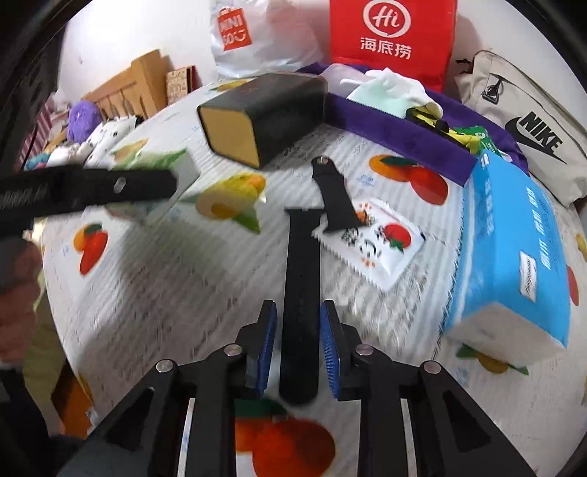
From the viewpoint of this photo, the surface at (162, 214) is 0.12 m away.
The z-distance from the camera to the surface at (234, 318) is 0.13 m.
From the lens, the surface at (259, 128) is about 0.16 m away.
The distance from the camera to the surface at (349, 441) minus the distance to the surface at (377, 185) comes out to -0.10 m.
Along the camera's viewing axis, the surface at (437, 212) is 0.17 m out.
